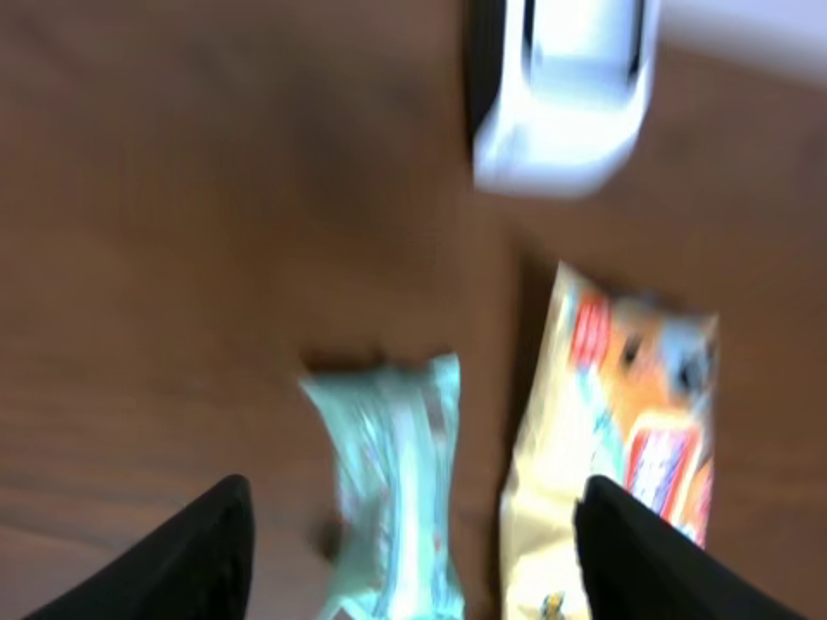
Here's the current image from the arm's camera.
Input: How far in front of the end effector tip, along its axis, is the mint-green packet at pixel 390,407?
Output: 14.1 centimeters more.
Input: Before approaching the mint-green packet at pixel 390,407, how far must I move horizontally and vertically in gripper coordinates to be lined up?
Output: Go 0.9 centimeters left and 8.1 centimeters down.
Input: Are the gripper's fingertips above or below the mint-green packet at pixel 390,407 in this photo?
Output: In the photo, the gripper's fingertips are below the mint-green packet at pixel 390,407.
